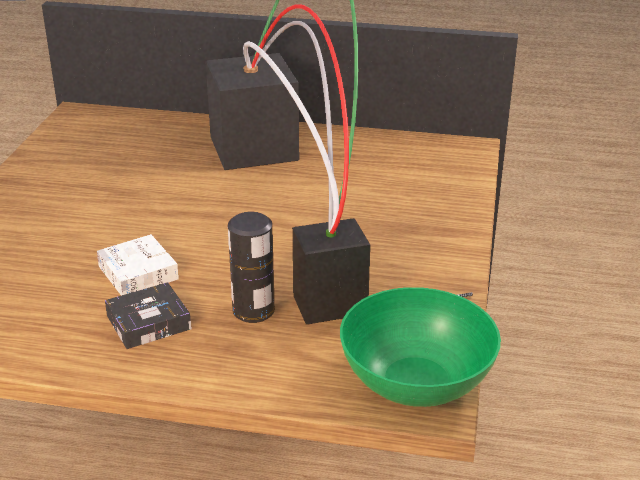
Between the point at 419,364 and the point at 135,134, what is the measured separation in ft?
2.42

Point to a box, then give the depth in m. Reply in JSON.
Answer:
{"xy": [137, 265], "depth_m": 1.282}

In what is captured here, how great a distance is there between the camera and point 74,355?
1.17 meters

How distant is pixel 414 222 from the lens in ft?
4.67

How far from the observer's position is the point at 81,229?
4.613 ft

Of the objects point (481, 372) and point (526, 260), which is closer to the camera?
point (481, 372)

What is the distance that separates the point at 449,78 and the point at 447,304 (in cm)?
56.2

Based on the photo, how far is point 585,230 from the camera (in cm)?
258.5

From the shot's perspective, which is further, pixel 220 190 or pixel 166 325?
pixel 220 190

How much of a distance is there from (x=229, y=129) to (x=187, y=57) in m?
0.23

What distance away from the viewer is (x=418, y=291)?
117.0cm

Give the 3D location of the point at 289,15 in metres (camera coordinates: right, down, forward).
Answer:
(-0.122, -0.898, 3.948)

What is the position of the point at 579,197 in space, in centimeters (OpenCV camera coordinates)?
(71.8, -11.8, 273.0)

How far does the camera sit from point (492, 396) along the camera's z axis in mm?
2040

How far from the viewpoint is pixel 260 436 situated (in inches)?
76.37

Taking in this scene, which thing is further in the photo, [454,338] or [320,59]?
[320,59]

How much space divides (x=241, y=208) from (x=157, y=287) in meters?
0.26

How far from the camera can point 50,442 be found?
6.314 ft
